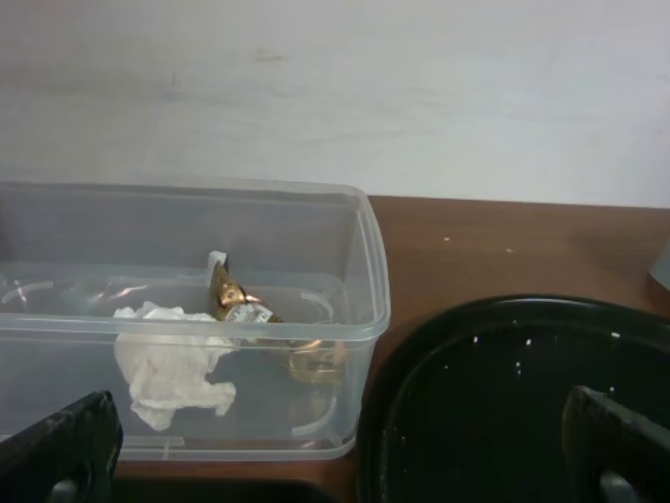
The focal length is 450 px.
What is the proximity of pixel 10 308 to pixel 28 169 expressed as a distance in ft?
0.99

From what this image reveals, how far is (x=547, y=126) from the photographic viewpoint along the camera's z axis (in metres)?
0.60

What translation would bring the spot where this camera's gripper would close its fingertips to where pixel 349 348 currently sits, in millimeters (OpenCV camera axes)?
(6, 14, 127)

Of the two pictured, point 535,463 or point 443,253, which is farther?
point 443,253

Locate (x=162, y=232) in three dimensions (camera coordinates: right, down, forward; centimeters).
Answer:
(-14.6, -1.6, 38.8)

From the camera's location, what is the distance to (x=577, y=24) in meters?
0.54

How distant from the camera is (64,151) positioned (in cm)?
58.1

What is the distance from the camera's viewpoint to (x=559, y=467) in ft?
0.91

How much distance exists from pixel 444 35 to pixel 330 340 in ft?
1.51

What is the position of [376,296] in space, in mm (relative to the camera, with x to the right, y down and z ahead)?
(23, 26, 258)

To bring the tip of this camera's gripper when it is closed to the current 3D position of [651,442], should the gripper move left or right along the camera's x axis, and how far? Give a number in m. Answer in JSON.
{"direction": "right", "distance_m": 0.048}

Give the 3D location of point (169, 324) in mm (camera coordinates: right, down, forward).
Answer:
(-78, 35, 215)

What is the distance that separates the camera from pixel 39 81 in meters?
0.54

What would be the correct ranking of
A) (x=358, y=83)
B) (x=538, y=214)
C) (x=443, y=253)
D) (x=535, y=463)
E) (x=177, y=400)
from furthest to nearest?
(x=538, y=214)
(x=358, y=83)
(x=443, y=253)
(x=535, y=463)
(x=177, y=400)

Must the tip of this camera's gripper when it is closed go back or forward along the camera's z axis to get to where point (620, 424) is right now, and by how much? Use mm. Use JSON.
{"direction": "back", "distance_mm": 20}

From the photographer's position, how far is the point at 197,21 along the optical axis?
516 mm

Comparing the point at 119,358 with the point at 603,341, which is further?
the point at 603,341

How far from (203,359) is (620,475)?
193 millimetres

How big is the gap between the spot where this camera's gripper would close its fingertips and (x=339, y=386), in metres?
0.16

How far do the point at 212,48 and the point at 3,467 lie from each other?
546 mm

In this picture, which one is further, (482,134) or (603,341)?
(482,134)

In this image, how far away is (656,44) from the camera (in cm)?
55.7

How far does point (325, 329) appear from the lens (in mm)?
220

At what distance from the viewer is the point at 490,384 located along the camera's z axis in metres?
0.33

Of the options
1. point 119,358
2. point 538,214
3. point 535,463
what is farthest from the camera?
point 538,214

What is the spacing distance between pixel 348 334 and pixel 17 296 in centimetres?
31.6

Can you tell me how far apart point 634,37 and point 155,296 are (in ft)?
2.07
